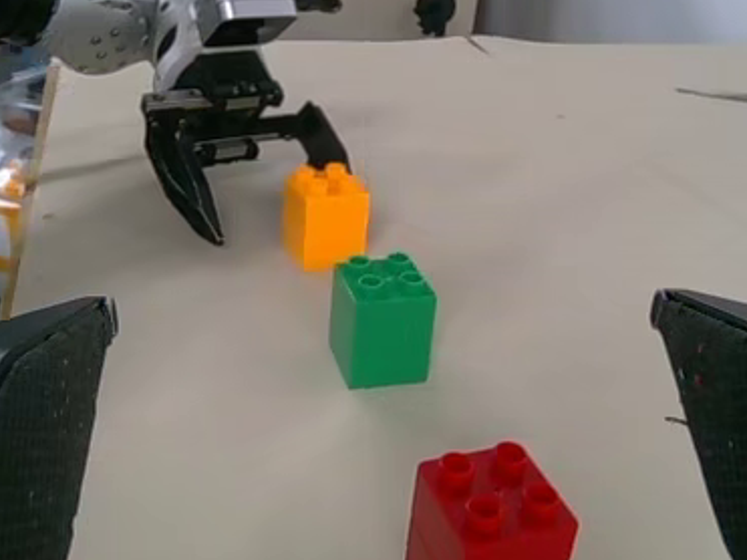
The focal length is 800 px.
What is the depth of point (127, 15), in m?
0.426
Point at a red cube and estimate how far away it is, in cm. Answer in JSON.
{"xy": [492, 528], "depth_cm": 18.8}
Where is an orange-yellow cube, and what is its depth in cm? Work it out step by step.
Position in the image: (327, 204)
Edge pixels: (327, 168), (327, 268)
Apparent size = 268 - 168 = 100 px
True size ~ 4.7 cm
Depth = focal length * true size / apparent size = 800 * 4.7 / 100 = 37.6 cm
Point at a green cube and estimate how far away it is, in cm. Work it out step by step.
Position in the image: (385, 301)
Edge pixels: (383, 260), (383, 385)
Apparent size = 385 - 260 = 125 px
True size ~ 4.7 cm
Depth = focal length * true size / apparent size = 800 * 4.7 / 125 = 30.1 cm
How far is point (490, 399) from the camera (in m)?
0.295
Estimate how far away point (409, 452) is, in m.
0.268
